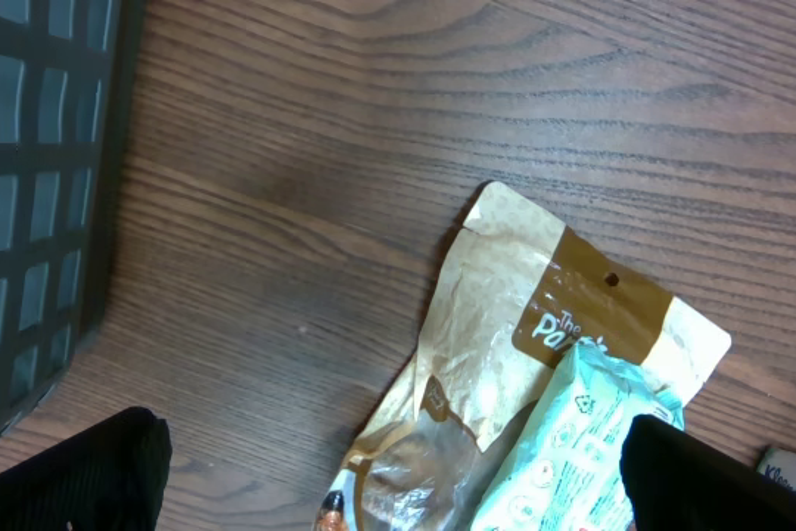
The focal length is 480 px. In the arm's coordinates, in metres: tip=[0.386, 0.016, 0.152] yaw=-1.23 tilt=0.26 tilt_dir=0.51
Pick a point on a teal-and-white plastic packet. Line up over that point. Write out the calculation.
Teal-and-white plastic packet: pixel (556, 487)
Spot straight below the gripper: (401, 273)
Offset right in the image ≈ 0.072 m
Offset up in the image ≈ -0.086 m
Image right, in the arm's axes = (cos(yaw), sin(yaw)) = (cos(-1.23), sin(-1.23)) = (0.334, -0.942)
Image up, in the arm's axes = (-sin(yaw), cos(yaw)) = (0.942, 0.334)
Move = offset right · image right + offset up · image up = 0.072 · (0.334, -0.942) + (-0.086) · (0.942, 0.334) = (-0.057, -0.097) m
Goal = tip + move = (0.386, 0.016) + (-0.057, -0.097) = (0.329, -0.081) m
Distance to move = √((-0.057)² + (-0.097)²) = 0.113 m
Already lined up (within 0.02 m)? 0.113 ≥ 0.02, so no
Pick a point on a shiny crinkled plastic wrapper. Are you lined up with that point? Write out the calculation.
Shiny crinkled plastic wrapper: pixel (532, 292)
Spot straight below the gripper: (401, 273)
Offset right in the image ≈ 0.062 m
Offset up in the image ≈ -0.002 m
Image right, in the arm's axes = (cos(yaw), sin(yaw)) = (cos(-1.23), sin(-1.23)) = (0.334, -0.942)
Image up, in the arm's axes = (-sin(yaw), cos(yaw)) = (0.942, 0.334)
Move = offset right · image right + offset up · image up = 0.062 · (0.334, -0.942) + (-0.002) · (0.942, 0.334) = (0.019, -0.059) m
Goal = tip + move = (0.386, 0.016) + (0.019, -0.059) = (0.405, -0.043) m
Distance to move = √(0.019² + (-0.059)²) = 0.062 m
Lined up (within 0.02 m)? 0.062 ≥ 0.02, so no
